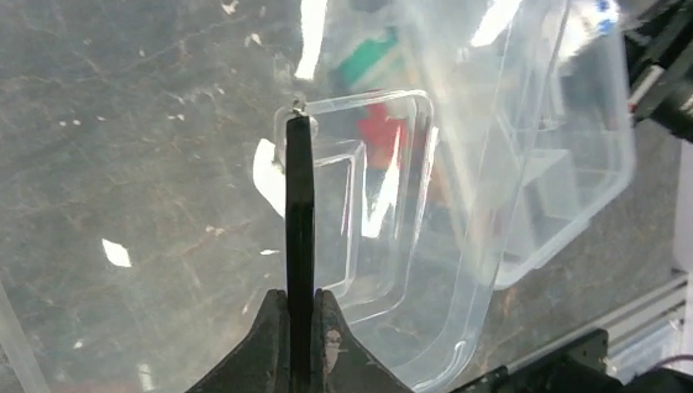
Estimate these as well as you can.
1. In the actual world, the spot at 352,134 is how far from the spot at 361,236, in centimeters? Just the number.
8.0
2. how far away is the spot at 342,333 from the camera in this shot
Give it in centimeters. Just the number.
10.4
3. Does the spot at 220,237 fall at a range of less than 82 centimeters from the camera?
Yes.
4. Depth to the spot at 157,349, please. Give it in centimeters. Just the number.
33.8
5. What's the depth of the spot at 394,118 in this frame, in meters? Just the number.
0.425
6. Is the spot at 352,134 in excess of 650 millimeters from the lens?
No.
